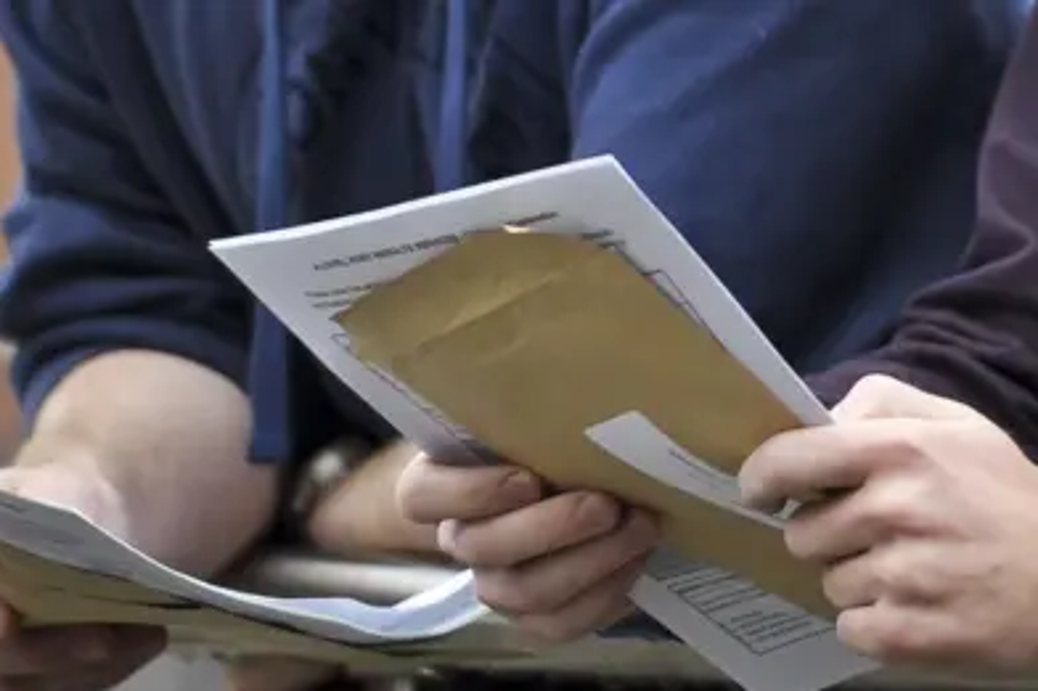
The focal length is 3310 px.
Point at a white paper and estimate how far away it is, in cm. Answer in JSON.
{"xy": [133, 562], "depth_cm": 123.8}
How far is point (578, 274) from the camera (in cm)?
109.8
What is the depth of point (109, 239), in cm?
164.8
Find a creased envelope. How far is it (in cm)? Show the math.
Position in the image: (581, 374)
Endpoints: (406, 274), (830, 607)
Apparent size = sqrt((830 - 406)**2 + (607 - 274)**2) = 539 px
Real size ~ 18.4 cm
Distance = focal length * real size / apparent size = 3310 * 18.4 / 539 = 113.0 cm
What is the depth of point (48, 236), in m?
1.65
